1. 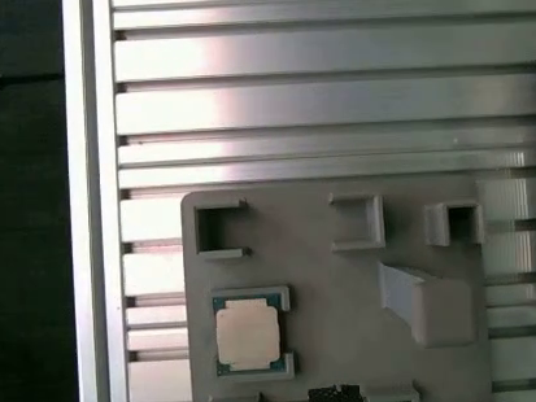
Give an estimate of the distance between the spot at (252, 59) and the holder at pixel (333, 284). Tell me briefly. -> Just about 179 millimetres.
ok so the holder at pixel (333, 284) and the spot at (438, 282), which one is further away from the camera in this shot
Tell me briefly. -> That's the holder at pixel (333, 284).
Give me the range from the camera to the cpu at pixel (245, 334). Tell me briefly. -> It's 359 millimetres away.
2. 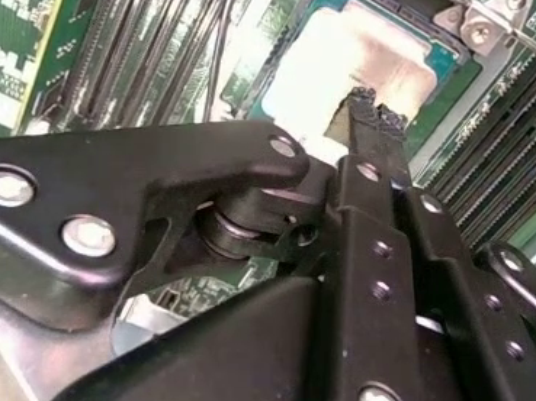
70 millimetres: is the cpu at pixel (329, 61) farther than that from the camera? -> Yes.
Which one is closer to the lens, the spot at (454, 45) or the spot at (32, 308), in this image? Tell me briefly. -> Should be the spot at (32, 308).
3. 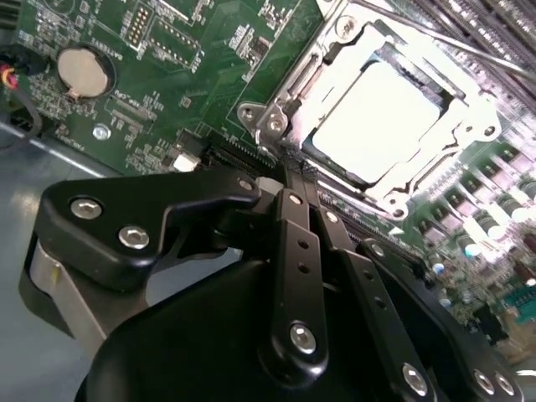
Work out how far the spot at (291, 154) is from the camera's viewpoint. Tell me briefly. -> Roughly 155 millimetres from the viewpoint.
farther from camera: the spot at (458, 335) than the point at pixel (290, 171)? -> No.
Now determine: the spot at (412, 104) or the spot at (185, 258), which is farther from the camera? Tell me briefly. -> the spot at (412, 104)
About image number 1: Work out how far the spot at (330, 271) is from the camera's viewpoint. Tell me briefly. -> Looks like 373 millimetres.
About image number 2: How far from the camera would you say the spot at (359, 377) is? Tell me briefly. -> Somewhere near 65 millimetres.
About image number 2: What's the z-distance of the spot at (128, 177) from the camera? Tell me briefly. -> 85 millimetres.
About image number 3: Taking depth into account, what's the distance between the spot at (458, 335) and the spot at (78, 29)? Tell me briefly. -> 171 millimetres or so.
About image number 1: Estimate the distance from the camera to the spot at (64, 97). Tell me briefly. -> About 1280 millimetres.
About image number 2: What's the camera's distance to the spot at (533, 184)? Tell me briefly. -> 189 millimetres.
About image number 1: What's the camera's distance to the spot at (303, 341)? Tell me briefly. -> 371 millimetres or so.
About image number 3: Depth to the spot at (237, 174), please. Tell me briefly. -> Depth: 118 millimetres.
